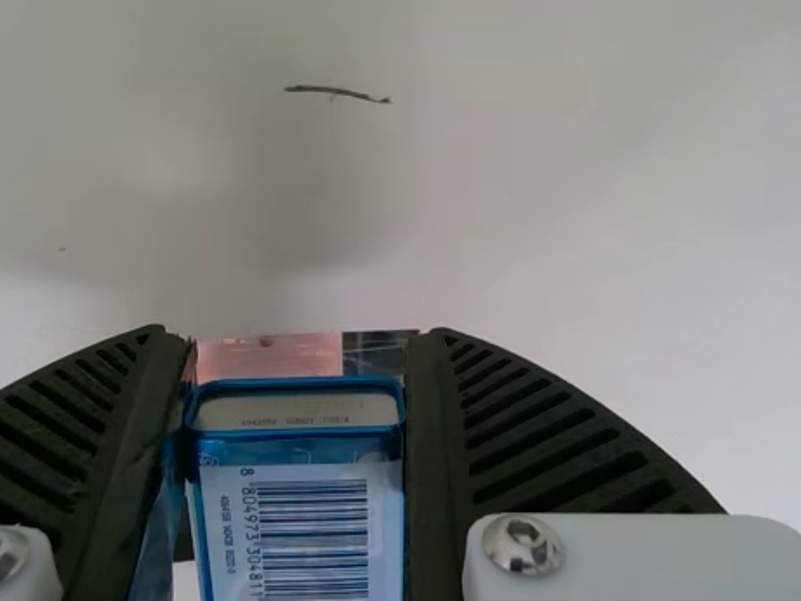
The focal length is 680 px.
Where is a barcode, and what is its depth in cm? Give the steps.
Position in the image: (315, 518)
Edge pixels: (261, 542), (367, 538)
Apparent span = sqrt((367 - 261)**2 + (542 - 538)**2) = 106 px
Actual span ~ 1.8 cm
Depth = focal length * actual span / apparent span = 680 * 1.8 / 106 = 11.5 cm
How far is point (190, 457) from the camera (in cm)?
10.9
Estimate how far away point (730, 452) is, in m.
0.20
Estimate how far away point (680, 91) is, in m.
0.16
